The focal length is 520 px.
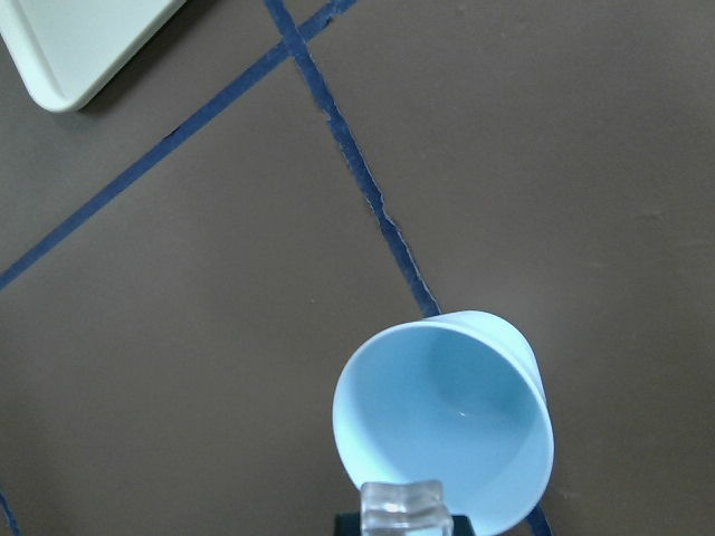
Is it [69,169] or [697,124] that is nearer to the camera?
[697,124]

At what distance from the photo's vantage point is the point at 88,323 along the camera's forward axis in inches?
14.16

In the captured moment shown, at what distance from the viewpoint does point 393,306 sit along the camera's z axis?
26.9 centimetres

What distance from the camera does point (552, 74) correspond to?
22.9cm

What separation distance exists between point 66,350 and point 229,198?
0.595 ft

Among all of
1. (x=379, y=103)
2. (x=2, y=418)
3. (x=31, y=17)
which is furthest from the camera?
(x=2, y=418)

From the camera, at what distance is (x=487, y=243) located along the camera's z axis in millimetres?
247

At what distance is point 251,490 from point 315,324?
0.117 meters

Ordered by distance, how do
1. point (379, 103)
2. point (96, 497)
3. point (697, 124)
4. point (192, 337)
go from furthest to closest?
point (96, 497), point (192, 337), point (379, 103), point (697, 124)

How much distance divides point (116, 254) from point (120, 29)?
0.462 ft

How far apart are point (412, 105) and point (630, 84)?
96mm

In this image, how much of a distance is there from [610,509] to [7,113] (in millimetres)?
451

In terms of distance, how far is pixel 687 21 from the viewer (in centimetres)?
20.7

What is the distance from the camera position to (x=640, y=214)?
22.1 cm

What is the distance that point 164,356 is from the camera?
335mm

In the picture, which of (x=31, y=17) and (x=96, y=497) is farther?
(x=96, y=497)

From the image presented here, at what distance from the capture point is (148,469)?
351mm

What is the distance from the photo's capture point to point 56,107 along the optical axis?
334 mm

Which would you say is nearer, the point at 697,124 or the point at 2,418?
the point at 697,124

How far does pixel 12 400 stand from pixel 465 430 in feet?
1.180

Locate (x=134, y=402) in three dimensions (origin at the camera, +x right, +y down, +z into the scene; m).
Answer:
(-0.152, 0.092, 0.350)

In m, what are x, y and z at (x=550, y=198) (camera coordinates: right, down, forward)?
(0.087, -0.031, 0.234)

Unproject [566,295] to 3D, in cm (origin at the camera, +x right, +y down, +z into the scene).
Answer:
(9.5, 1.3, 23.5)
